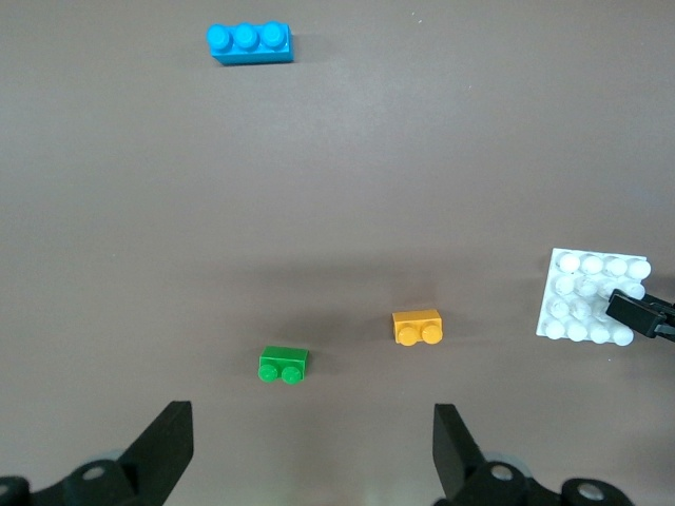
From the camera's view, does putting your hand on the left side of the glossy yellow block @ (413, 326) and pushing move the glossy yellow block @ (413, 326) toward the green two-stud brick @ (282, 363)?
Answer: no
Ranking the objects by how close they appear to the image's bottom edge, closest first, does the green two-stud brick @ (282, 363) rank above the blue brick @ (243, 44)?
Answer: yes
